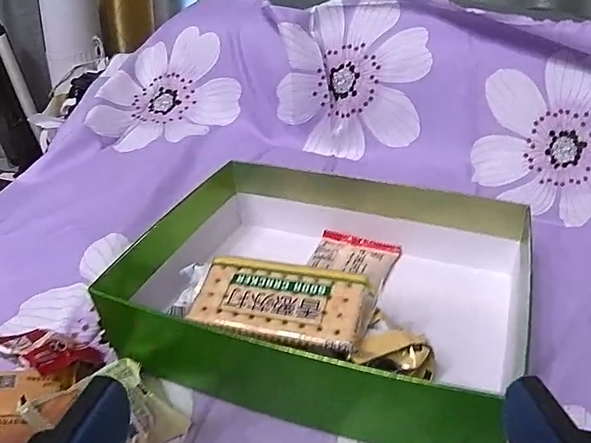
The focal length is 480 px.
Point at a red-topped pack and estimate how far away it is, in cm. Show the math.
Location: (359, 253)
Edges: (319, 240), (390, 272)
Size in pixels = sqrt((390 - 319)^2 + (272 - 240)^2) = 78 px
True size: about 6.9 cm
Depth = focal length * true size / size in pixels = 480 * 6.9 / 78 = 42.5 cm
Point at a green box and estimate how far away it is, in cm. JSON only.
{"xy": [320, 398], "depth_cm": 25.8}
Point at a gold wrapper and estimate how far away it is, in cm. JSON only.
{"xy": [398, 355], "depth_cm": 27.3}
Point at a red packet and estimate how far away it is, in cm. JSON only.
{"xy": [46, 347], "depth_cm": 29.0}
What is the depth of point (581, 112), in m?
0.507
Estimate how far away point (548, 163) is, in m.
0.528
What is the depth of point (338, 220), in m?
0.429
